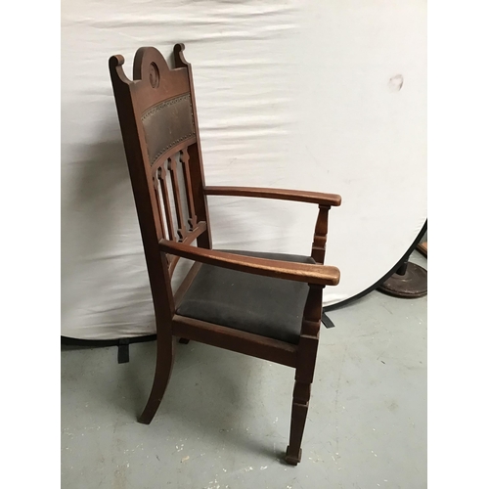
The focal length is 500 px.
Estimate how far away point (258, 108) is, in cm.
197.2
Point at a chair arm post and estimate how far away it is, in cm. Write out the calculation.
Position in the image: (309, 334)
Edge pixels: (303, 382), (316, 286)
Apparent span = sqrt((316 - 303)^2 + (382 - 286)^2) = 97 px
Physical span: about 30.0 cm
Distance from the camera = focal length * physical span / apparent span = 500 * 30.0 / 97 = 154.6 cm
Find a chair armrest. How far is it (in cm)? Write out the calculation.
Position in the image: (255, 265)
Edge pixels: (159, 247), (337, 279)
Apparent span = sqrt((337 - 159)^2 + (279 - 247)^2) = 181 px
Physical span: about 52.5 cm
Distance from the camera = focal length * physical span / apparent span = 500 * 52.5 / 181 = 145.0 cm
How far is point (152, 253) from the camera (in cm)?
159.0
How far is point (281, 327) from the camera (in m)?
1.599
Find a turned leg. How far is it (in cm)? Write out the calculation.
Position in the image: (305, 371)
Edge pixels: (293, 465), (315, 287)
Apparent span = sqrt((315 - 293)^2 + (465 - 287)^2) = 179 px
Physical span: about 56.3 cm
Distance from the camera = focal length * physical span / apparent span = 500 * 56.3 / 179 = 157.3 cm
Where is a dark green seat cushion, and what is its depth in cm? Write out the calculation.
Position in the image: (248, 299)
Edge pixels: (185, 293), (304, 304)
Apparent span = sqrt((304 - 185)^2 + (304 - 293)^2) = 120 px
Physical span: about 40.6 cm
Distance from the camera = focal length * physical span / apparent span = 500 * 40.6 / 120 = 169.2 cm
